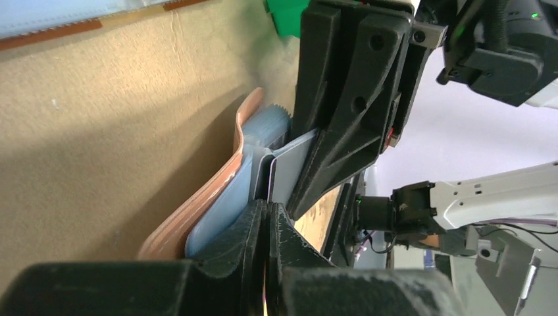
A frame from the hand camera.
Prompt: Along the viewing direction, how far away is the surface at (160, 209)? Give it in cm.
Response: 14.6

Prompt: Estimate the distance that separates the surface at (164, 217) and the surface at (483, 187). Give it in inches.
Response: 16.8

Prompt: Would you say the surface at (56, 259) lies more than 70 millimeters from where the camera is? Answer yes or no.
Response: yes

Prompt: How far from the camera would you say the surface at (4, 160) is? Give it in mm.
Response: 91

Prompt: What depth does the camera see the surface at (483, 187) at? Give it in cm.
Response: 39.7

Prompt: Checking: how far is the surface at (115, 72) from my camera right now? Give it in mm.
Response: 124

